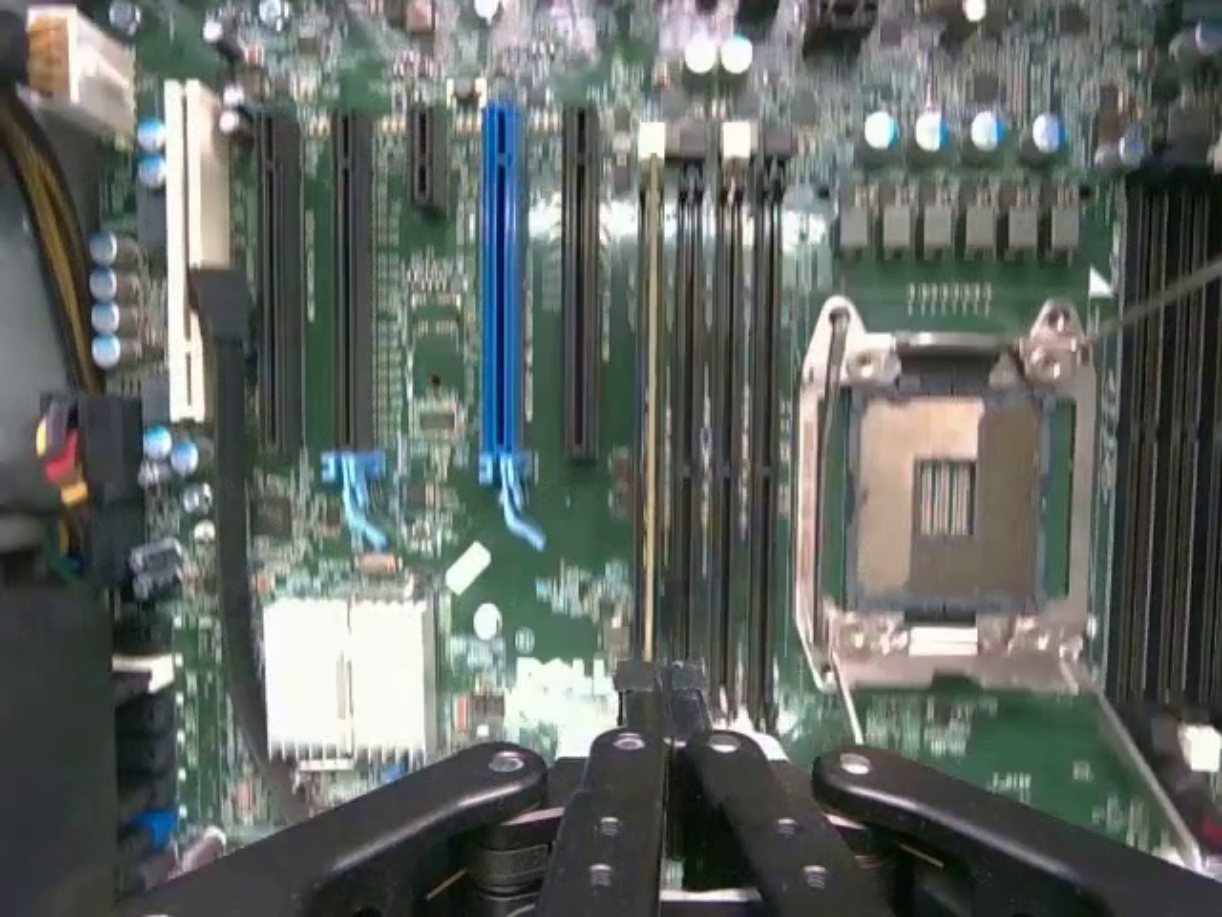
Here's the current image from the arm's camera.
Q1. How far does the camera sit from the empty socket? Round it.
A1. roughly 20 cm

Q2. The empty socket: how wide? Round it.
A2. roughly 5 cm

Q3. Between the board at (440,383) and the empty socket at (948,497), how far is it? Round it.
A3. roughly 14 cm

